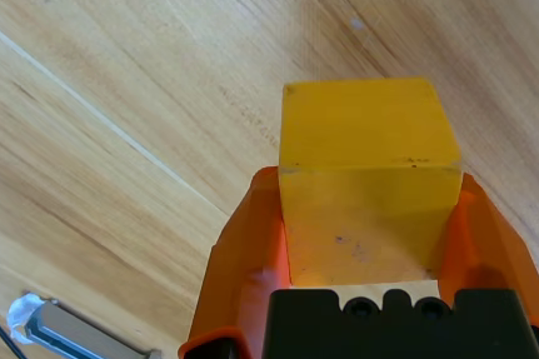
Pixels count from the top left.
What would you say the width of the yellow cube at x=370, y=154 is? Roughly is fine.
0.04 m
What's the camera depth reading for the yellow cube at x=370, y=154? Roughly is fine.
0.11 m
